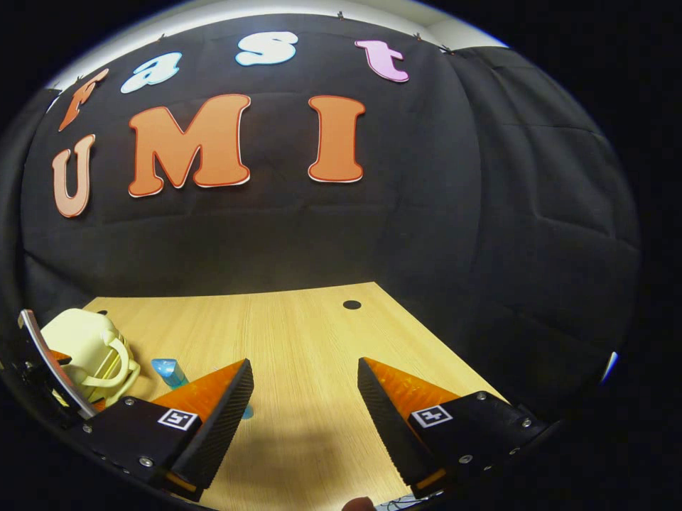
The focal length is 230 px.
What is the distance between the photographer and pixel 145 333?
38.8 cm

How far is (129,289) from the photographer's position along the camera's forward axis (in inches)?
19.85

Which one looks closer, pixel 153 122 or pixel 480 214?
pixel 153 122

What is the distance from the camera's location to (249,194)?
53.0 cm

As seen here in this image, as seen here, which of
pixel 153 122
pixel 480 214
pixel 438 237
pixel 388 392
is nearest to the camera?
pixel 388 392

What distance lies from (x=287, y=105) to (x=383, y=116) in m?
0.276

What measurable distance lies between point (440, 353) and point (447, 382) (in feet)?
0.279

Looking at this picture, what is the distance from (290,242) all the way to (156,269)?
0.425 meters

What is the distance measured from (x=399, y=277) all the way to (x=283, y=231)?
0.433 meters

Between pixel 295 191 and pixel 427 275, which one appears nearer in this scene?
pixel 295 191

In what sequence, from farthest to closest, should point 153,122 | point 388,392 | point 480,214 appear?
1. point 480,214
2. point 153,122
3. point 388,392

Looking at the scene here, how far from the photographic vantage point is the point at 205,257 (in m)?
0.559

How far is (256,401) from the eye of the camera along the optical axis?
0.915 ft

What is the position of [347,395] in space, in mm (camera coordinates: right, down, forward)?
(23, 257, 309)

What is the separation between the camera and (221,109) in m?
0.411

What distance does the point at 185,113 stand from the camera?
0.379 metres

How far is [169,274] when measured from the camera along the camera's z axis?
1.769ft

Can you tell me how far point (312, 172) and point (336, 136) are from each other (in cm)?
13.5

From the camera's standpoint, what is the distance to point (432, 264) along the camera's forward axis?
73.9 cm

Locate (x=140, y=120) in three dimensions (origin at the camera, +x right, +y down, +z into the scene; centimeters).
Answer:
(-51.8, -44.5, 32.6)

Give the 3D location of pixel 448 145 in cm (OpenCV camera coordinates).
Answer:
(36.8, -39.9, 60.2)

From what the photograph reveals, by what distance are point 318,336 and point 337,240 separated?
317mm

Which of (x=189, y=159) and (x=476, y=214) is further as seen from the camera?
(x=476, y=214)
